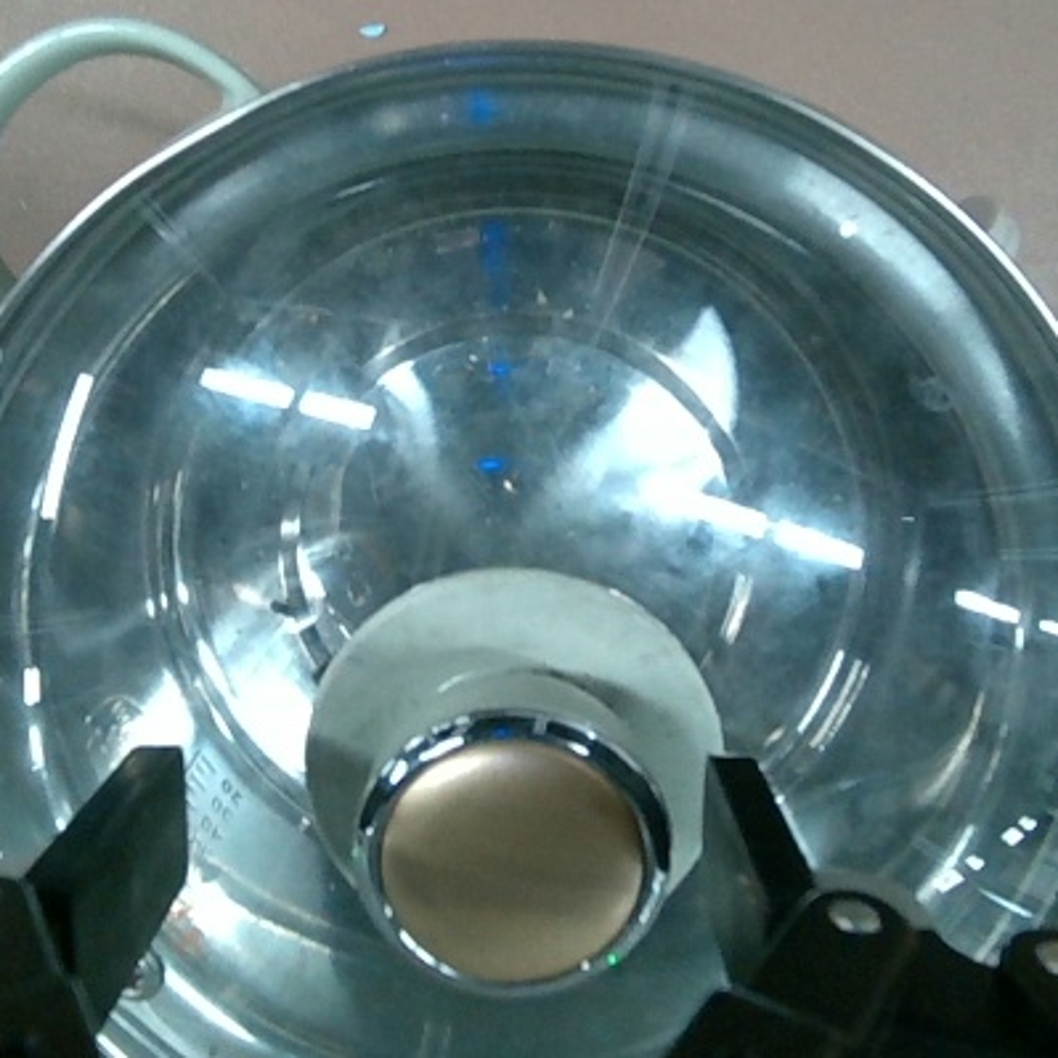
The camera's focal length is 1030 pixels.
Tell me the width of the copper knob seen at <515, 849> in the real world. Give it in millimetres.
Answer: about 36 millimetres
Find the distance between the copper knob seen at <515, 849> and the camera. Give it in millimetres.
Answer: about 139 millimetres
